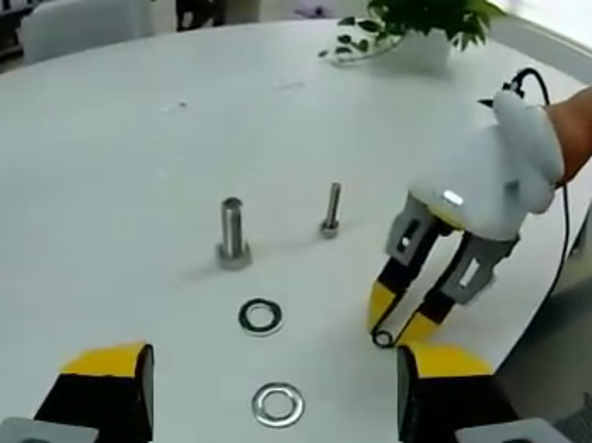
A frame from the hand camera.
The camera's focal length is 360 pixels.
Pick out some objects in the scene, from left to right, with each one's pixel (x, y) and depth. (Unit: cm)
- metal bolt: [232, 253], 32.2 cm
- metal washer: [261, 416], 21.7 cm
- metal bolt: [330, 225], 36.2 cm

